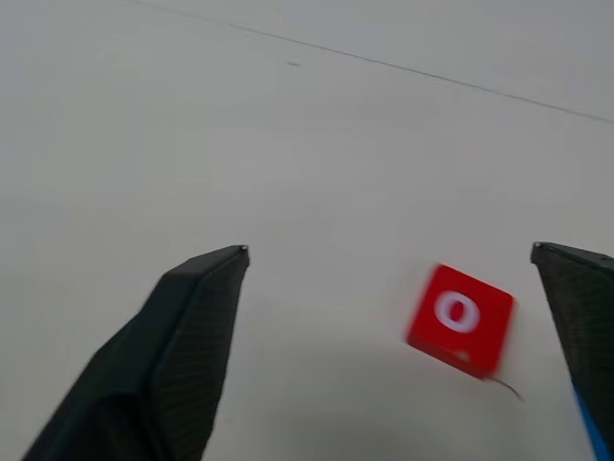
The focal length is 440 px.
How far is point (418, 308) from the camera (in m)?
0.156
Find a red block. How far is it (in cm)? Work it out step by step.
Pixel: (461, 322)
Edge pixels: (421, 304), (504, 340)
Size in pixels = √((504 − 421)² + (340 − 304)²) = 90 px
True size ≈ 3.1 cm
Depth = focal length × true size ÷ size in pixels = 440 × 3.1 ÷ 90 = 15.2 cm
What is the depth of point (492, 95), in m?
0.271
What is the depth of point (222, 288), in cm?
8.5
